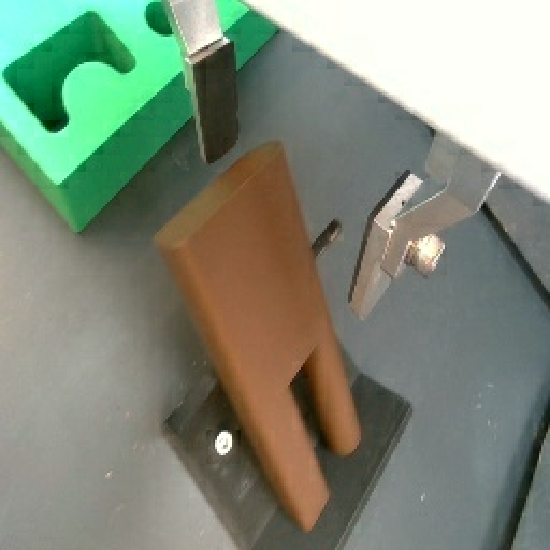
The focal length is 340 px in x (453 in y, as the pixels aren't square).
I want to know how far point <265, 516> is from the camera. In metres, please. Just the number.
0.202
how far is it the bright green board at <87, 119> to point <336, 179>
In metres, please. Just the number.
0.192
i need the depth for the bright green board at <87, 119>
In metres, please. Just the number.
0.183
How far apart are the fixture at <224, 447> and point <514, 490> in real space, point to point? In metres, please. Just the number.
0.244
depth of the fixture at <224, 447>
In metres, please. Just the number.
0.200
I need the actual distance from point <325, 235> to point <41, 469>, not the on-screen one. In metres, please. Just the number.
0.183
Camera-wise, point <20, 164> or point <514, 490>, which is closer?
point <20, 164>
Please compute the straight-line distance between point <20, 164> and point <544, 351>. In metres, please. Just the number.
0.448
